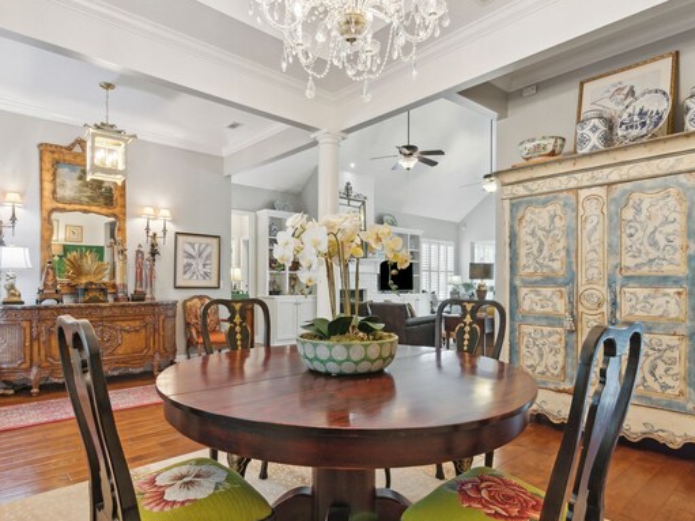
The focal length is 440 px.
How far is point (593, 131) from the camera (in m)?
3.10
